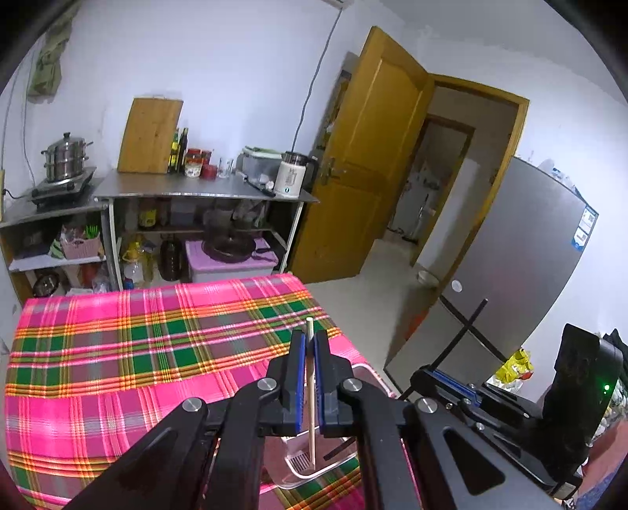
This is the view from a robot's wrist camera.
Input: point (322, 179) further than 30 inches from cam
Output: yes
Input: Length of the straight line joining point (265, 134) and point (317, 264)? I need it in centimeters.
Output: around 103.3 centimeters
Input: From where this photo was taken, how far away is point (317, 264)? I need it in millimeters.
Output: around 1852 millimeters
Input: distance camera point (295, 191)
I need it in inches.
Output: around 49.1 inches
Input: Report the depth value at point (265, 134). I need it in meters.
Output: around 1.372 meters
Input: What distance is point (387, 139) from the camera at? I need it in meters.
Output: around 1.465 meters
